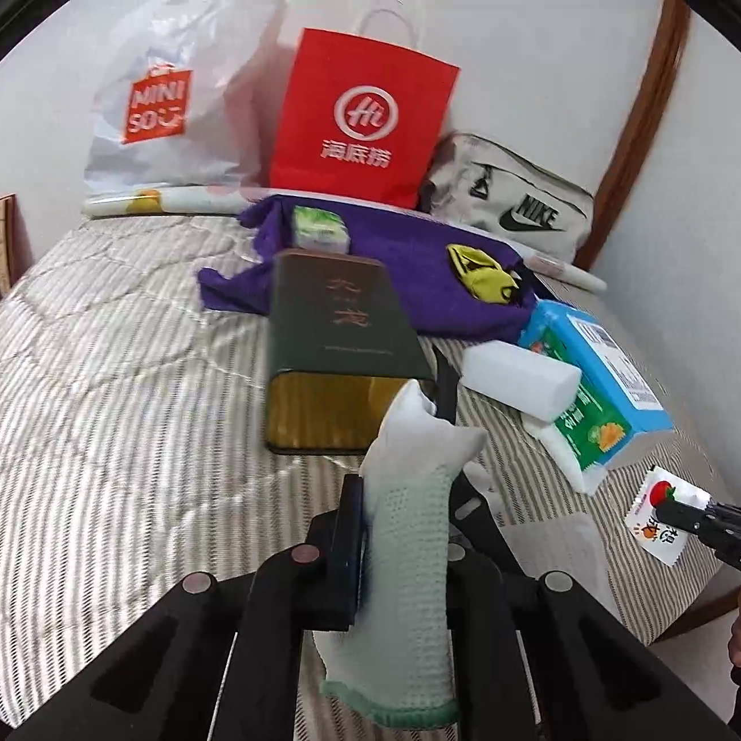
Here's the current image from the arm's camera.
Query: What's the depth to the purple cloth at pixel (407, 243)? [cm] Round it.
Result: 41
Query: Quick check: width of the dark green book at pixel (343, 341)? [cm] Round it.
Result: 7
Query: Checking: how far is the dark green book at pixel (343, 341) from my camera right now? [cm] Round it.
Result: 16
